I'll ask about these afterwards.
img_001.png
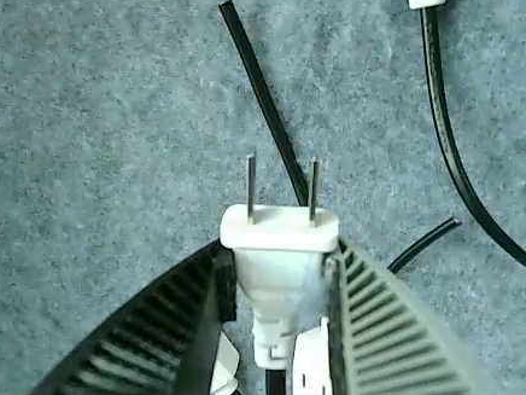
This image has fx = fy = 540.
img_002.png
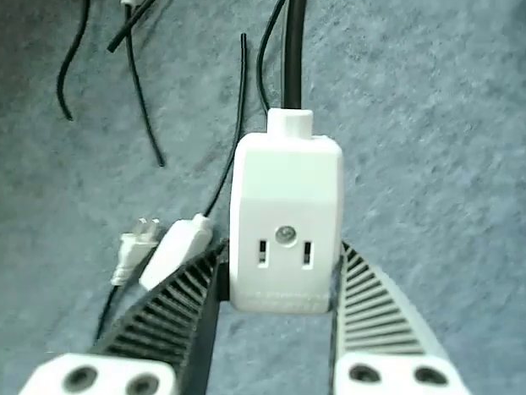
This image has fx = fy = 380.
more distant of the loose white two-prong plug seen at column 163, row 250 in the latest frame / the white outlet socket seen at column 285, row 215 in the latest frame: The loose white two-prong plug
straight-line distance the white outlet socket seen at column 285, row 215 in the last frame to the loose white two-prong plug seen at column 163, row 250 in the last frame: 151 millimetres
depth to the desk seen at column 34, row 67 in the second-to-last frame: 223 millimetres
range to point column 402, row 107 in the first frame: 197 millimetres
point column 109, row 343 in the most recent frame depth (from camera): 82 millimetres
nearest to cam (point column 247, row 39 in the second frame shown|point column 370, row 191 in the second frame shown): Point column 370, row 191 in the second frame shown
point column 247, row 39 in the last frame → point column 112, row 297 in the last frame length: 207 millimetres
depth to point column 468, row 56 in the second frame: 223 millimetres
